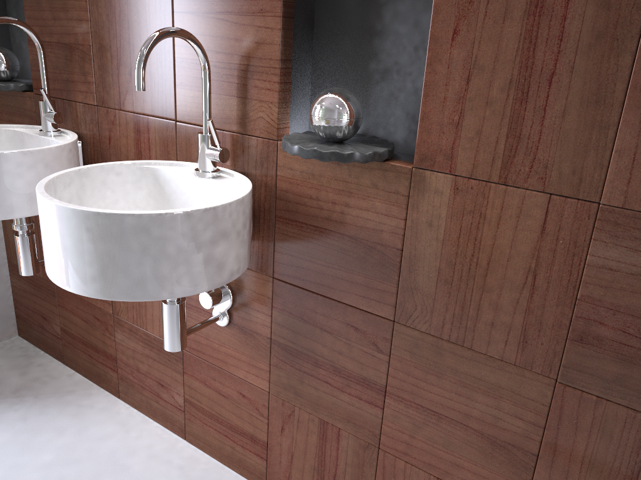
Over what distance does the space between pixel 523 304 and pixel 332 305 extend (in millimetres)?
410

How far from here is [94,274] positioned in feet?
3.21

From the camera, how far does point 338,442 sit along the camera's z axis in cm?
130

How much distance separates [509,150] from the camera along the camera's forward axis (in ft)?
2.96

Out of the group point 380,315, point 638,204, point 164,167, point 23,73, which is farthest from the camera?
point 23,73

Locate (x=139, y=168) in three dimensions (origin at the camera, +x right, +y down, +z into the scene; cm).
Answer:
(-42, -17, 130)

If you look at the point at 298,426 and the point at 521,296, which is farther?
the point at 298,426

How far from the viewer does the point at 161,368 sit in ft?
5.40

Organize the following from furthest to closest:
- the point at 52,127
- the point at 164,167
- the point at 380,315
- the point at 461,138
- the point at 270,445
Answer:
the point at 52,127
the point at 270,445
the point at 164,167
the point at 380,315
the point at 461,138

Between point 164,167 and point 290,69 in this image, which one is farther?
point 164,167

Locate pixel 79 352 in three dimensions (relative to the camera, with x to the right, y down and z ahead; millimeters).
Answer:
(-828, 387, 1910)

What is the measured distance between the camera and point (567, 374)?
0.94 metres

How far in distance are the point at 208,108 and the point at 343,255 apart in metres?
0.43

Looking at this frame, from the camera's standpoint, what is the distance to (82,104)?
5.06 feet

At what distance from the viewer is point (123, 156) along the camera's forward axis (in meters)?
1.49

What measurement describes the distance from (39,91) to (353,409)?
1289 millimetres

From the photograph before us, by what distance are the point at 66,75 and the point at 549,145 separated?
1.31 meters

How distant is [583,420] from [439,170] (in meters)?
0.49

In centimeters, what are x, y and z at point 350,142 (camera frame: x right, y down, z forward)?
(6, -19, 108)

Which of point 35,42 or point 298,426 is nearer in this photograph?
point 298,426

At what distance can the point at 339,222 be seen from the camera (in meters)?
1.14

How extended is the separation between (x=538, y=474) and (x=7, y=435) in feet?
4.85

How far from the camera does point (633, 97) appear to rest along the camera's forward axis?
2.56 feet
